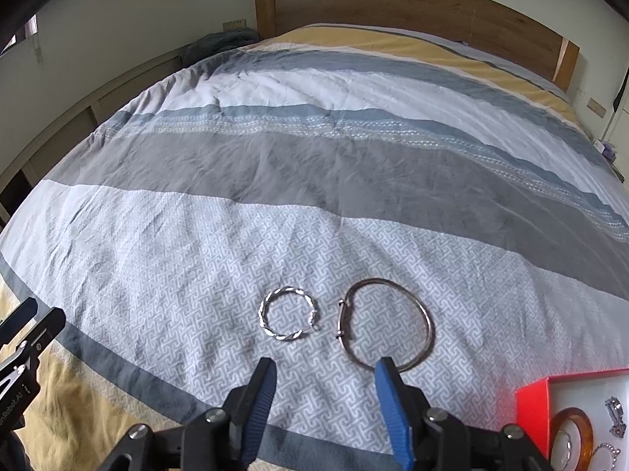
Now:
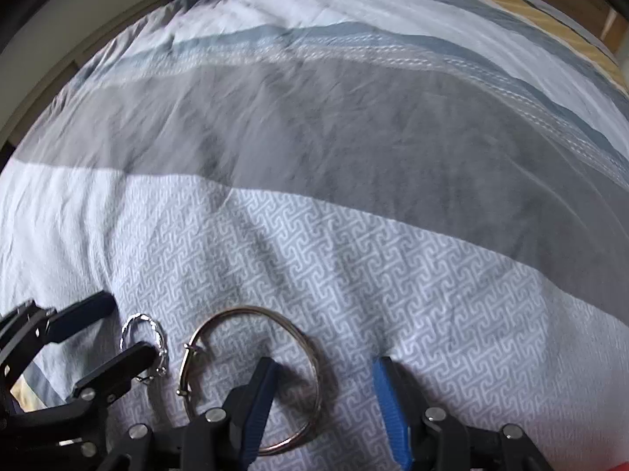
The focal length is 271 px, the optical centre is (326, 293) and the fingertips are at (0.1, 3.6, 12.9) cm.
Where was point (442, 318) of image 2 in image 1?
[479, 278]
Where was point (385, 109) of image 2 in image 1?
[419, 175]
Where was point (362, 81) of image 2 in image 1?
[400, 157]
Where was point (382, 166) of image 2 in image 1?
[429, 207]
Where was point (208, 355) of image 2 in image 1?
[353, 307]
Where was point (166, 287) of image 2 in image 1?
[313, 268]
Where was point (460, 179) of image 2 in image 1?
[468, 212]
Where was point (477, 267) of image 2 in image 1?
[488, 253]
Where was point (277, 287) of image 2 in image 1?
[390, 267]
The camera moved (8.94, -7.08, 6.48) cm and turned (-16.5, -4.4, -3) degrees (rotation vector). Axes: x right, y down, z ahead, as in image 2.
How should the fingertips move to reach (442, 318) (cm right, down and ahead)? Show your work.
Same point in image 1: (479, 278)
Lens distortion: significant, but it mostly cancels in the depth
Corrected for the turn = (479, 278) rotated by (16.5, 4.4, 3) degrees = (521, 203)
Shift in y = 203 - 318 = -115 px
Pixels from centre = 203 - 293 = -90 px
Depth = (focal length * move down - pixels from centre * move ahead) / shift = (271 * (-7.08) - (-90) * 6.48) / (-115) = (-1918.68 - (-583.2)) / (-115) = -1335.48 / (-115) = 11.6 cm
Right of the camera ~ 5.4 cm
Down from the camera ~ 1.2 cm
From the fingertips = (right, down, depth) - fingertips = (5.4, 1.2, 11.6) - (0.1, 3.6, 12.9) = (5.3, -2.4, -1.3) cm
Between the fingers? no
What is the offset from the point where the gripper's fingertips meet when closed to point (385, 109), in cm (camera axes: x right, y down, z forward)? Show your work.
Same point in image 1: (419, 175)
Lens distortion: too large to triangulate
Estimated depth ~ 14.2 cm
Right of the camera ~ 3.8 cm
Down from the camera ~ -11.9 cm
From the fingertips = (right, down, depth) - fingertips = (3.8, -11.9, 14.2) - (0.1, 3.6, 12.9) = (3.7, -15.5, 1.3) cm
Between the fingers? no
